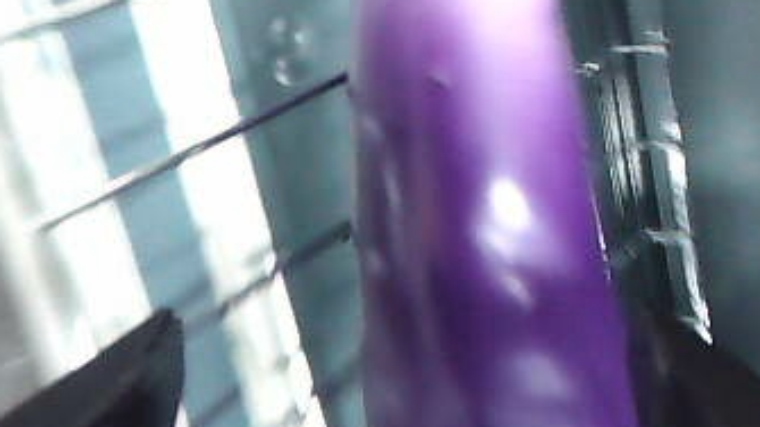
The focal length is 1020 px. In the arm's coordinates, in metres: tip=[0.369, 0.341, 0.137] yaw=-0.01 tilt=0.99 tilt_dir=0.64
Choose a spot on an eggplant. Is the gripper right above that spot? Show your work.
Eggplant: pixel (488, 235)
Going straight down, the gripper lands at: (411, 340)
Gap right in the image ~ 0.002 m
Gap up in the image ~ 0.013 m
Image right, in the arm's axes = (cos(yaw), sin(yaw)) = (cos(-0.01), sin(-0.01)) = (1.000, -0.010)
Image up, in the arm's axes = (-sin(yaw), cos(yaw)) = (0.010, 1.000)
Move = gap right * image right + gap up * image up = 0.002 * (1.000, -0.010) + 0.013 * (0.010, 1.000) = (0.002, 0.013) m
Goal = tip + move = (0.369, 0.341) + (0.002, 0.013) = (0.371, 0.354) m
Length of the move = sqrt(0.002**2 + 0.013**2) = 0.013 m
Lined up (within 0.02 m)? 0.013 < 0.02, so yes
